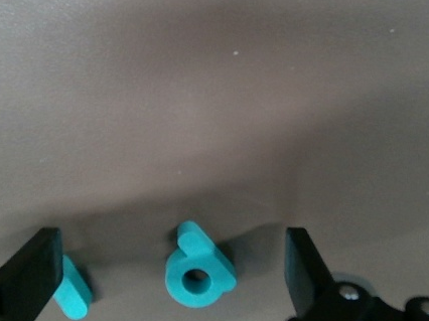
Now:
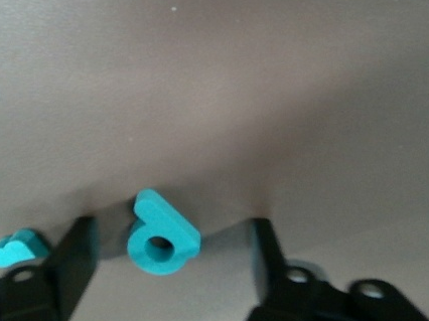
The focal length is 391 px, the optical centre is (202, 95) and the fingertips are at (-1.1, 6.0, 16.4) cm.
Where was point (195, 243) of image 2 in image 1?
[232, 276]
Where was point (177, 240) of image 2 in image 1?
[214, 272]
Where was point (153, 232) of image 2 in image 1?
[192, 265]
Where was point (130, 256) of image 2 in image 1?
[168, 289]
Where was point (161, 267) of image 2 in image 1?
[198, 299]
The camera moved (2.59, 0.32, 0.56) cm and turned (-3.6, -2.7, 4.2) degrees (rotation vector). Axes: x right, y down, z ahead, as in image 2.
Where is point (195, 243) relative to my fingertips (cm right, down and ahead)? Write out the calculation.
Match in image 1: (232, 276)
Lens distortion: small
Without the rotation = (232, 276) rotated by (3.6, 2.7, -4.2) degrees = (262, 245)
Shift in x = 262 - 195 = 67 px
Pixels from centre = 262 - 202 = 60 px
Depth = (focal length * move right - pixels from centre * move ahead) / shift = (391 * 2.59 - 60 * 0.56) / 67 = (1012.69 - 33.6) / 67 = 979.09 / 67 = 14.6 cm
Right of the camera = (x - centre x) * depth / focal length = (195 - 202) * 14.6 / 391 = -0.3 cm
Down from the camera = (y - centre y) * depth / focal length = (243 - 95) * 14.6 / 391 = 5.5 cm
Offset = (right, down, depth) - fingertips = (-0.3, 5.5, 14.6) - (-1.1, 6.0, 16.4) = (0.8, -0.5, -1.8) cm
Would closing now pinch that exact spot? yes
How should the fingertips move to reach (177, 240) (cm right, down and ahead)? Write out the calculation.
Match in image 1: (214, 272)
Lens distortion: small
Without the rotation = (214, 272) rotated by (3.6, 2.7, -4.2) degrees = (244, 242)
Shift in x = 244 - 177 = 67 px
Pixels from centre = 244 - 202 = 42 px
Depth = (focal length * move right - pixels from centre * move ahead) / shift = (391 * 2.59 - 42 * 0.56) / 67 = (1012.69 - 23.52) / 67 = 989.17 / 67 = 14.8 cm
Right of the camera = (x - centre x) * depth / focal length = (177 - 202) * 14.8 / 391 = -0.9 cm
Down from the camera = (y - centre y) * depth / focal length = (240 - 95) * 14.8 / 391 = 5.5 cm
Offset = (right, down, depth) - fingertips = (-0.9, 5.5, 14.8) - (-1.1, 6.0, 16.4) = (0.2, -0.5, -1.6) cm
Would closing now pinch that exact spot? yes
